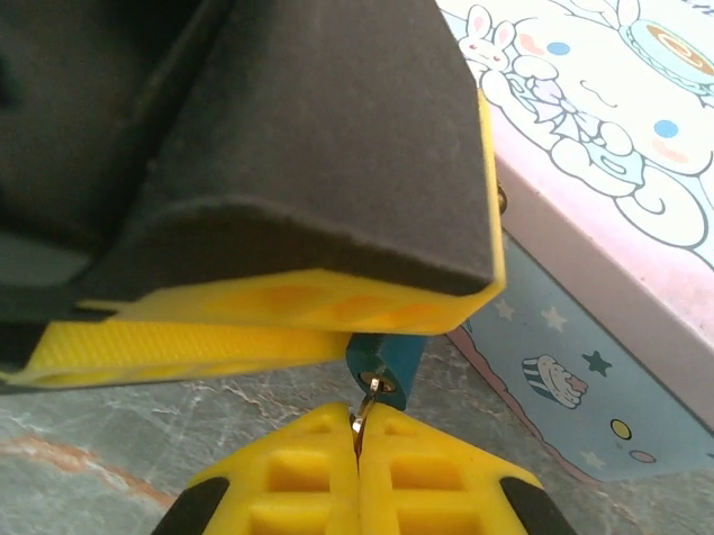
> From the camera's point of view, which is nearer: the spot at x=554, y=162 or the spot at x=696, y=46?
the spot at x=554, y=162
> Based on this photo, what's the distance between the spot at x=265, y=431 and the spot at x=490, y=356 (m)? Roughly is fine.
0.07 m
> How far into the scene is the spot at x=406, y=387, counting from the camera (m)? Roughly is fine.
0.09 m
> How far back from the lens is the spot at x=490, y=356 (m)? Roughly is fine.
0.13 m
